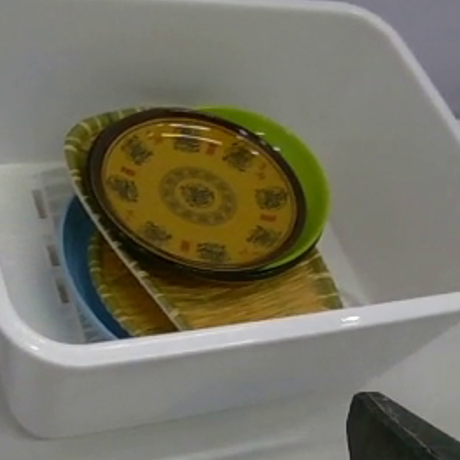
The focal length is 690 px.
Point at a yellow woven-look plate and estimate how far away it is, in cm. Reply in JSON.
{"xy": [198, 303], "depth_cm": 44.7}
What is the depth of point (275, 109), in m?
0.583
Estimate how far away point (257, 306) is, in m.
0.466
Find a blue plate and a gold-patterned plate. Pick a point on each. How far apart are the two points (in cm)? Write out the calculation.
Blue plate: pixel (77, 230), depth ≈ 48.2 cm
Gold-patterned plate: pixel (198, 191), depth ≈ 47.5 cm
Difference in the image plane ≈ 8.8 cm
Depth difference = 48.2 − 47.5 = 0.7 cm
Distance = √(difference in the image plane² + depth difference²) = √(8.8² + 0.7²) = 8.8 cm
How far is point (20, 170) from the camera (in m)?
0.537
